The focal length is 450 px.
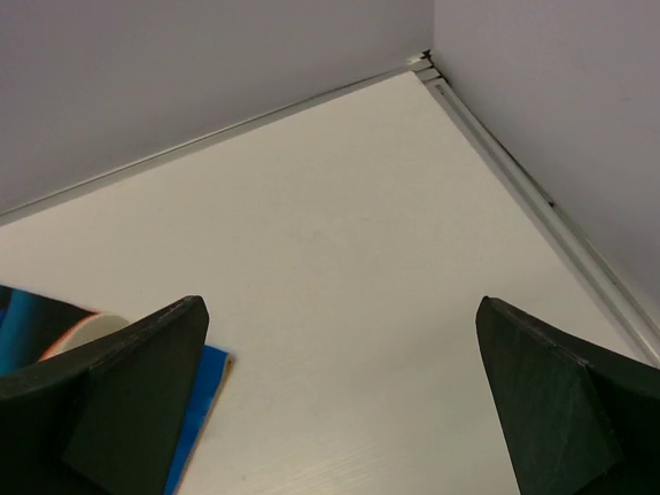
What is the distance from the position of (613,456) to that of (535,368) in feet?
0.098

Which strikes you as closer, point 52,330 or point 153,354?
point 153,354

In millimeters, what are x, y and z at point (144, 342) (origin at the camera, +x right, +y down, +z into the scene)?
(-43, 22, 105)

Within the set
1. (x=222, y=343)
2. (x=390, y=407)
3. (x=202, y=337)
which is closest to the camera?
(x=202, y=337)

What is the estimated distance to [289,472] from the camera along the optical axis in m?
0.432

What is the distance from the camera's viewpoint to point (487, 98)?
0.643m

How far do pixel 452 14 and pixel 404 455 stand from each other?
0.584 metres

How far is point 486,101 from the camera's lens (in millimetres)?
651

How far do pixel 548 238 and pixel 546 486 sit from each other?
474mm

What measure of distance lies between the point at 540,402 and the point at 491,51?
589 millimetres

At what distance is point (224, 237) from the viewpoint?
0.601 meters

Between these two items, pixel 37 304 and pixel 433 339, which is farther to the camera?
pixel 37 304

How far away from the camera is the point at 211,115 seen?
71.0cm

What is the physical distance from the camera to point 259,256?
0.573 m

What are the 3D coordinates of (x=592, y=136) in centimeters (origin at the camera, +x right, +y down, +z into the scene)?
(27.7, -11.7, 46.6)

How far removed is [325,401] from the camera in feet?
1.515

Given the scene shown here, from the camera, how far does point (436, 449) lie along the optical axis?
420 millimetres

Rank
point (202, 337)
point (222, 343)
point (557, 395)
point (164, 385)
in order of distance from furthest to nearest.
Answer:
point (222, 343) > point (202, 337) > point (164, 385) > point (557, 395)

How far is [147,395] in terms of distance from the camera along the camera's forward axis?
0.351 feet

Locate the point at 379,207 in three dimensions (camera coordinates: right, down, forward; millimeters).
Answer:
(64, -52, 583)

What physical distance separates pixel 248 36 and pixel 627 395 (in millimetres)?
666

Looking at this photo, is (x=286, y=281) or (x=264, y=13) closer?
(x=286, y=281)

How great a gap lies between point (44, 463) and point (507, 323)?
104 millimetres
